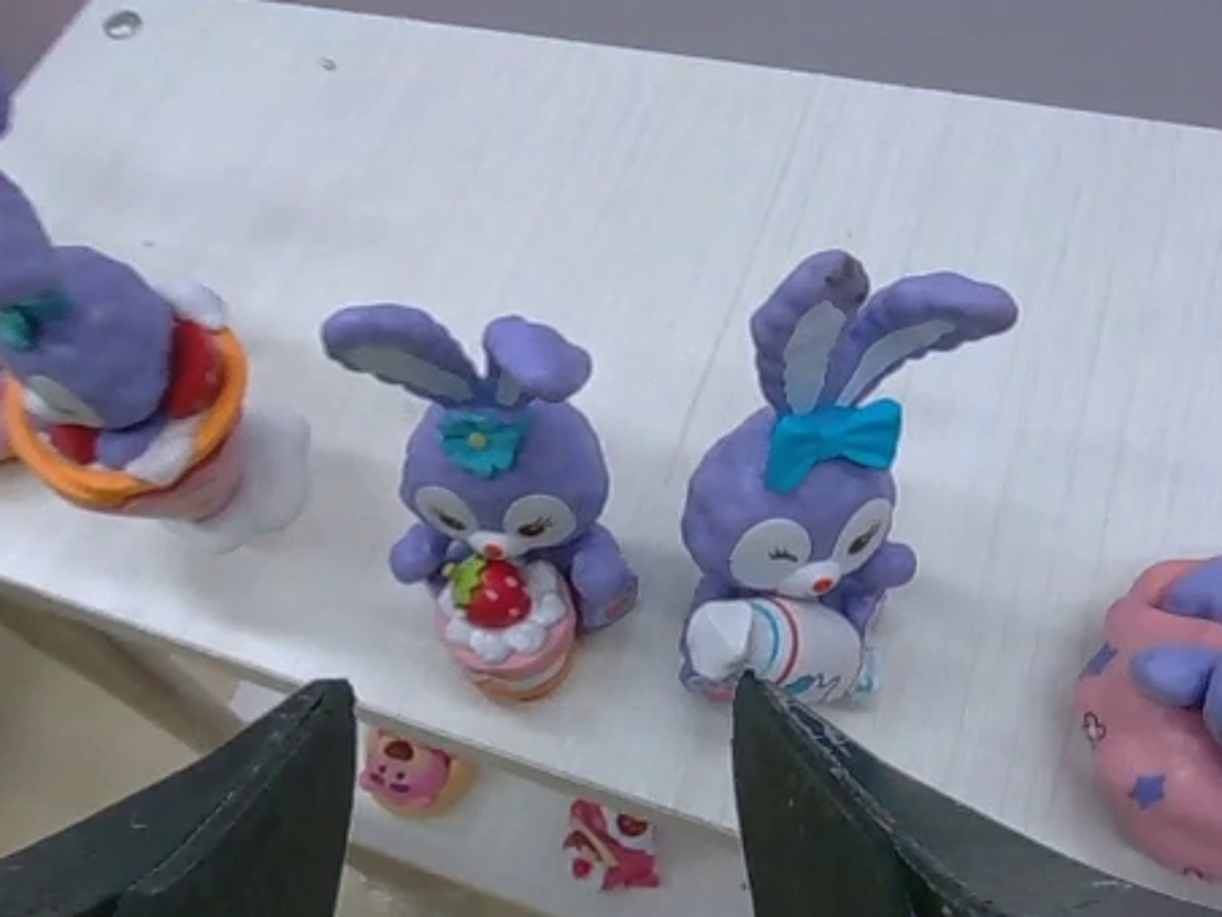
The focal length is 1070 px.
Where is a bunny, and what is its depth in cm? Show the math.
Pixel: (788, 507)
Endpoints: (743, 668), (899, 281)
Size in pixels = sqrt((899 - 743)^2 + (668 - 281)^2) = 417 px
Physical size ≈ 6.4 cm
Distance = focal length * physical size / size in pixels = 1070 * 6.4 / 417 = 16.4 cm
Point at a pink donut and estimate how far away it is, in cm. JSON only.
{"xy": [1185, 810], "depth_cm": 16.3}
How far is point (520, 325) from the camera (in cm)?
15.0
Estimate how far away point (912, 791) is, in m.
0.101
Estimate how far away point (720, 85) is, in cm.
28.3
